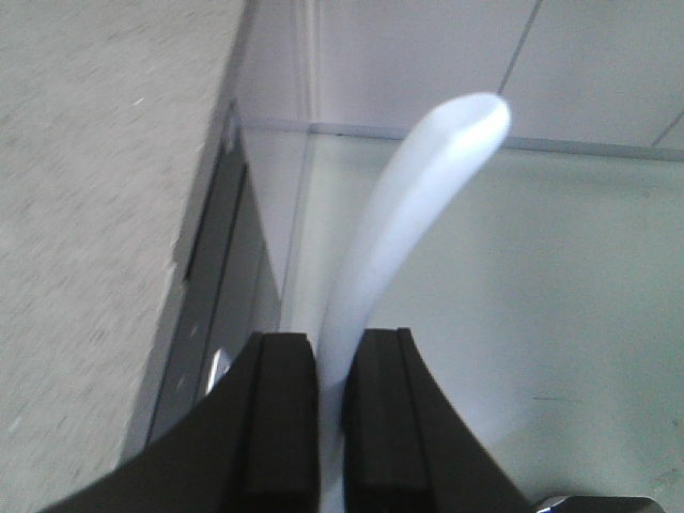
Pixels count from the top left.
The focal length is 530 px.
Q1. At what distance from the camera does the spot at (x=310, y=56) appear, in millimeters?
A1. roughly 1099 mm

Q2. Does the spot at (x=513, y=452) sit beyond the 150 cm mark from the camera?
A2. no

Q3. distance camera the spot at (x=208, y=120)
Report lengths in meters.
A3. roughly 0.420 m

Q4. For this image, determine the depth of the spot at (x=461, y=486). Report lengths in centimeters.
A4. roughly 6.9 cm

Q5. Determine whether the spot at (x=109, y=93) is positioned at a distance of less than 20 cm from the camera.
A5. no

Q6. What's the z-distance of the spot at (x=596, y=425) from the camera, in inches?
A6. roughly 43.2 in

